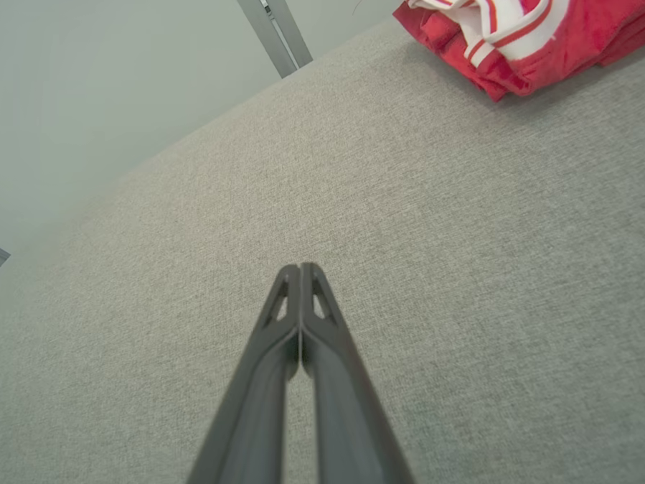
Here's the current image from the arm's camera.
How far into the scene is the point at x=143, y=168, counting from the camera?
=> Looks like 471 mm.
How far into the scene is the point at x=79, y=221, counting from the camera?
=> Looks like 455 mm.
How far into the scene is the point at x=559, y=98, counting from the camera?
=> Looks like 209 mm.
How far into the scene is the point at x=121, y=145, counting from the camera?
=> Looks like 790 mm.
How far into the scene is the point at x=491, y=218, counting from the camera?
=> Looks like 186 mm.
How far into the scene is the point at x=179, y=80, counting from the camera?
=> Looks like 711 mm.
